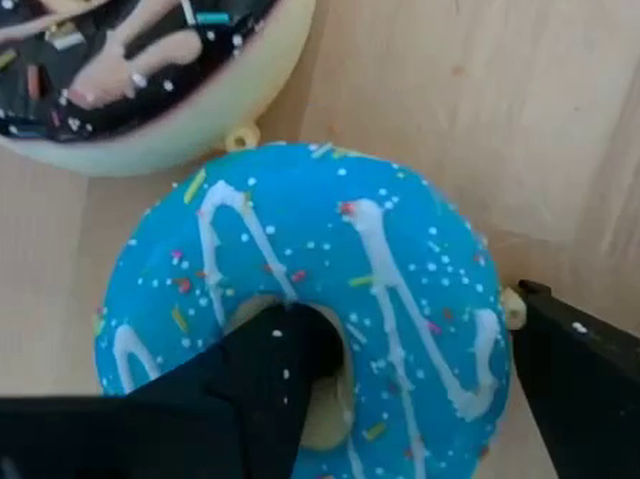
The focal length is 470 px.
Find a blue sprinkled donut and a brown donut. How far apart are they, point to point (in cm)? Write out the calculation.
Blue sprinkled donut: at (310, 293), depth ≈ 8.3 cm
Brown donut: at (96, 49), depth ≈ 7.8 cm
Offset across the image ≈ 5.5 cm
Depth offset = 8.3 − 7.8 = 0.5 cm
Total distance = √(offset across the image² + depth offset²) = √(5.5² + 0.5²) = 5.5 cm
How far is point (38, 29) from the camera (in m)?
0.079
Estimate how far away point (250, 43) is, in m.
0.079
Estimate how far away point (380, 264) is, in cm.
8.1
